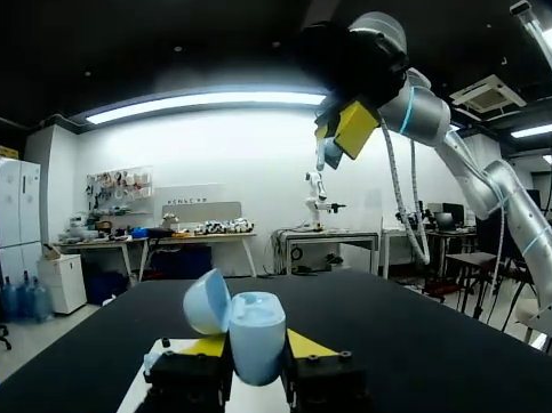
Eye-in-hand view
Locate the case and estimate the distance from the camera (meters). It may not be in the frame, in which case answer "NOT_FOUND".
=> (256, 341), 0.08 meters
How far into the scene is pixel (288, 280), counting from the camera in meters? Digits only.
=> 0.64
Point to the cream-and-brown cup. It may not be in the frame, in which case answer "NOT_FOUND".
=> NOT_FOUND
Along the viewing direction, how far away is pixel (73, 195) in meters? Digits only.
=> 2.77
